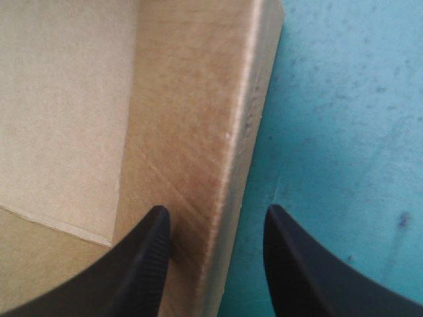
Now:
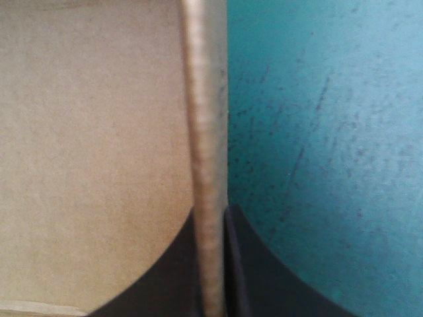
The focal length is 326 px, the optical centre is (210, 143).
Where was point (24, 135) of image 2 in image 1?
out of view
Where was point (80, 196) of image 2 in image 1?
out of view
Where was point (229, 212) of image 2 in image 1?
on the gripper
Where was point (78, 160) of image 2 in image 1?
out of view
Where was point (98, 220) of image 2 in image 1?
out of view
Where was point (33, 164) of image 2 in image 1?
out of view
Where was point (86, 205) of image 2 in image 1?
out of view
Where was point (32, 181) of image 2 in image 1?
out of view
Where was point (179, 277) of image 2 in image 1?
on the gripper
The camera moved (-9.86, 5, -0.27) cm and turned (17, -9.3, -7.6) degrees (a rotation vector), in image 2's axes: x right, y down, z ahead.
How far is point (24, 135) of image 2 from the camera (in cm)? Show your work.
Match in image 1: out of view, so can't triangulate
Depth by eye: about 17.9 cm
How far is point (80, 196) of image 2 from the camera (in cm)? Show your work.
Match in image 1: out of view, so can't triangulate
Depth by eye: about 18.5 cm
